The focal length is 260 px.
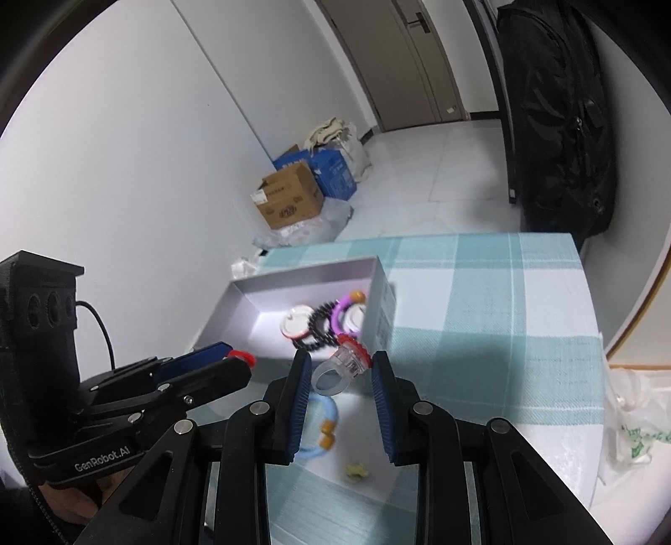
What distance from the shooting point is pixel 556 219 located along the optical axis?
11.59 inches

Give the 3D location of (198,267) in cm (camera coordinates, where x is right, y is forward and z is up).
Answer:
(-60.8, 96.9, 10.0)

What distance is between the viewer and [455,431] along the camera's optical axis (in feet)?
0.21

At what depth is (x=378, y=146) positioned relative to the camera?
6.206 feet

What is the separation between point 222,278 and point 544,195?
1166 mm

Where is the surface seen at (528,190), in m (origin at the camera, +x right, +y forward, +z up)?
(0.323, 0.337, 0.174)

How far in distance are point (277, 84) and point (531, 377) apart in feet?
5.77

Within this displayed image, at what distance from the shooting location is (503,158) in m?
1.10

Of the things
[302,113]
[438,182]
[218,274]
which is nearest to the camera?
[218,274]

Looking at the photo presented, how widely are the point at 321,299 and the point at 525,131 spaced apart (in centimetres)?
39.2

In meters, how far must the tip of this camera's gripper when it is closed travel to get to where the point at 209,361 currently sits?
0.09

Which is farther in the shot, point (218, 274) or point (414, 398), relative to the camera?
point (218, 274)

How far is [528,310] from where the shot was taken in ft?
0.58

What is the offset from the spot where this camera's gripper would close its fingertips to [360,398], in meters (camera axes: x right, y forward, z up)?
(0.014, 0.068, -0.051)

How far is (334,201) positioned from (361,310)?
1.07m

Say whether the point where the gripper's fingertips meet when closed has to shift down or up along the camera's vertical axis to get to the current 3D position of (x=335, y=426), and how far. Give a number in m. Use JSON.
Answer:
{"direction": "down", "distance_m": 0.072}

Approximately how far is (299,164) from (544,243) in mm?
1133

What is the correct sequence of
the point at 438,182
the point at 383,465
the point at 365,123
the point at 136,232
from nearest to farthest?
the point at 383,465
the point at 136,232
the point at 438,182
the point at 365,123

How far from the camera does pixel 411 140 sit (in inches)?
68.52

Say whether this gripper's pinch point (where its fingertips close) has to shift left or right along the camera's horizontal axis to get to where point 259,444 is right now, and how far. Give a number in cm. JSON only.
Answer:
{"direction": "left", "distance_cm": 2.5}

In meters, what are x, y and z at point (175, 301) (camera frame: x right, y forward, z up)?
(-0.676, 0.890, -0.042)

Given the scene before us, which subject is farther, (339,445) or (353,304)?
(353,304)

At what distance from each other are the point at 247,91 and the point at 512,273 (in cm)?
148.3

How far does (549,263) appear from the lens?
0.631ft

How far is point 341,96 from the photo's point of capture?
1.73 m

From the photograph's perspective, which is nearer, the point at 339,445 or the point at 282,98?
the point at 339,445

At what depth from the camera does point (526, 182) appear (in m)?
0.34
